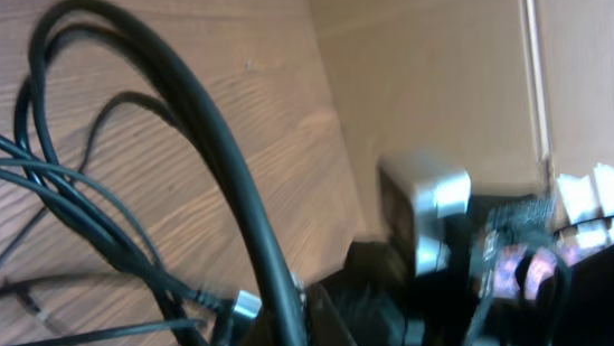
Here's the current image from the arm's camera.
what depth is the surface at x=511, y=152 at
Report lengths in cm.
It's roughly 82.2 cm from the lens.
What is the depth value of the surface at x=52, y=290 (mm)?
Approximately 273 mm.
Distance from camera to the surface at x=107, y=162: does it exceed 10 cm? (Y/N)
Y
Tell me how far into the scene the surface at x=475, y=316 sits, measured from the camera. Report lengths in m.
It's roughly 0.163 m from the lens.
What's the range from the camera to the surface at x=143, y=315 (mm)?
Looks like 341 mm.
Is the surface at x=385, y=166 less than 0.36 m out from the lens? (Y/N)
Y
